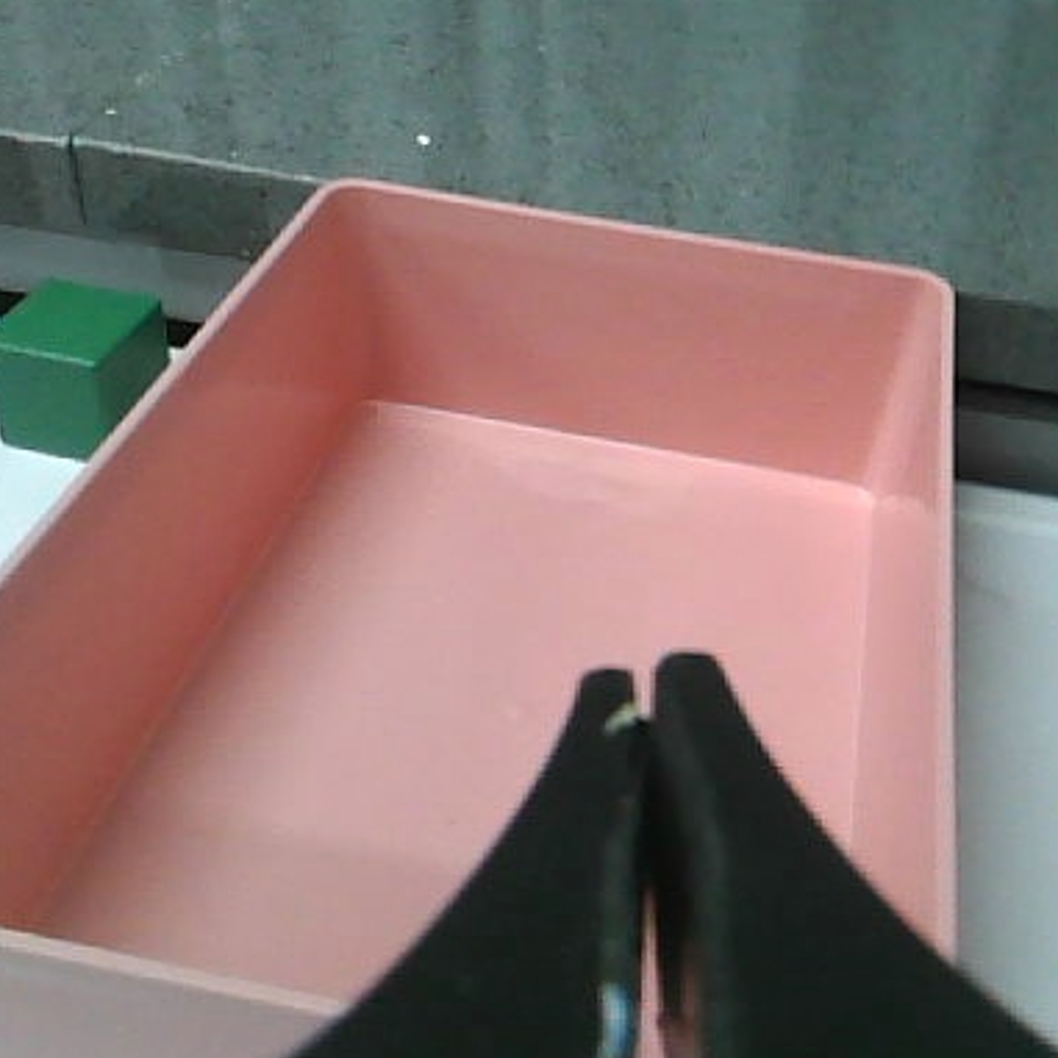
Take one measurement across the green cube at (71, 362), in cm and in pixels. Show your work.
Physical size ≈ 6.5 cm
Endpoints: (56, 454), (84, 287)
Size in pixels = √((84 - 56)² + (454 - 287)²) = 169 px
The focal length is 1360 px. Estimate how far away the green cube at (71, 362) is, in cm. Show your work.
Distance from the camera = focal length · physical size / size in pixels = 1360 · 6.5 / 169 = 52.3 cm
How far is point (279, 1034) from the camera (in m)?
0.260
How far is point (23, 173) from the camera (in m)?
0.541
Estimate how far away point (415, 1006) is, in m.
0.068
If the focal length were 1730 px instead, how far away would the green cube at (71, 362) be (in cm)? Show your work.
Distance from the camera = focal length · physical size / size in pixels = 1730 · 6.5 / 169 = 66.5 cm
